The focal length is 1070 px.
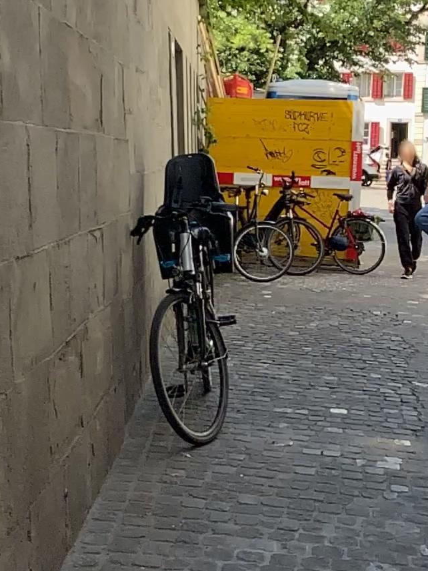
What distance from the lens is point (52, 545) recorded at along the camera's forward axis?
328cm

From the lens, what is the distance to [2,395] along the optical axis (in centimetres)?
272

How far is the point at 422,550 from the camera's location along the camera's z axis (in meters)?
3.62

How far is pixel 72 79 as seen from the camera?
143 inches

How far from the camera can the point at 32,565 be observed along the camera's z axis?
3031 millimetres

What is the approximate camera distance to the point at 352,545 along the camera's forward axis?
11.9 feet

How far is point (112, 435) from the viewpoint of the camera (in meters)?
4.62

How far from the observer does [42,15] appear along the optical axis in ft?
10.4

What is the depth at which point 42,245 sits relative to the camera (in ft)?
10.3
